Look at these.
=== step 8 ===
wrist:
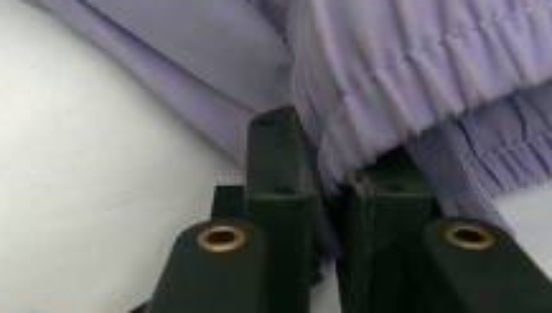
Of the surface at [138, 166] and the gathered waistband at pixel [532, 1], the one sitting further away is the surface at [138, 166].
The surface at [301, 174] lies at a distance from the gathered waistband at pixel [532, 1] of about 4.2 cm.
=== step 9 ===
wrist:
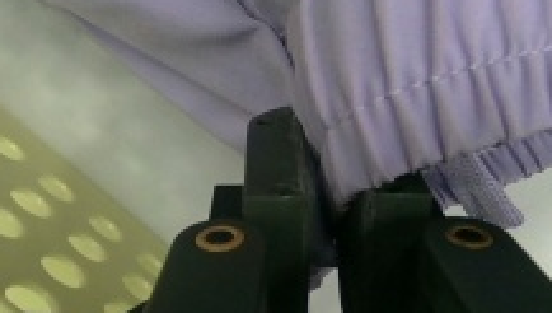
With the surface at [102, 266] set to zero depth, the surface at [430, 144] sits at -4.0 cm.
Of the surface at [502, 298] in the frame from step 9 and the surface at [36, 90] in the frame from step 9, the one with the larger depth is the surface at [36, 90] in the frame from step 9.
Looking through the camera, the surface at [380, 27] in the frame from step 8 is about 8.5 cm away.
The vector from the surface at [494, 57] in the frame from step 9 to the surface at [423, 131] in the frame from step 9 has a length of 1.4 cm.
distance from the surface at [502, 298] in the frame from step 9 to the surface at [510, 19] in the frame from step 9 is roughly 4.0 cm
